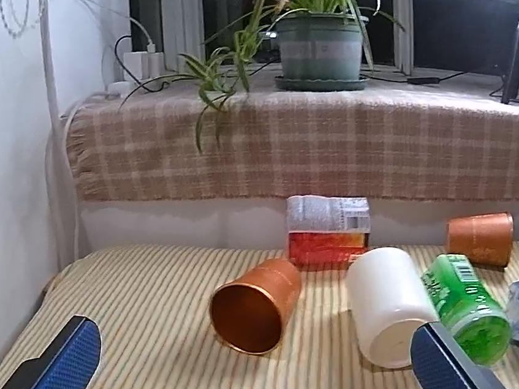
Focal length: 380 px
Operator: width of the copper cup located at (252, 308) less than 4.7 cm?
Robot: No
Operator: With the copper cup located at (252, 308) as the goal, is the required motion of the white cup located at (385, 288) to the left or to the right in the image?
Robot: Left
